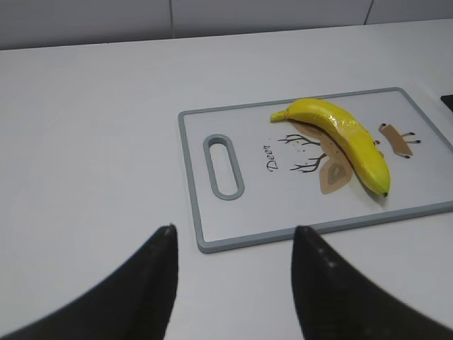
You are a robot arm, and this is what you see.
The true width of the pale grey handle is 4.1 cm.
